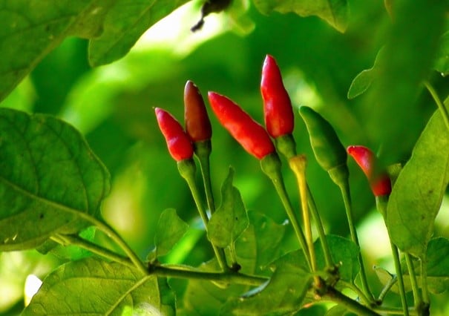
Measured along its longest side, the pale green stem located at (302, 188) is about 39 mm.
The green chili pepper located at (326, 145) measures 9 mm across.
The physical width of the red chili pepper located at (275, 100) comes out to 8 mm.
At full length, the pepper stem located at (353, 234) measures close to 39 mm.
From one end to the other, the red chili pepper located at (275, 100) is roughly 25 mm.
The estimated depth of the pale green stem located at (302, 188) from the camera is 347 mm.
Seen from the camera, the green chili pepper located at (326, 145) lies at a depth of 352 mm.
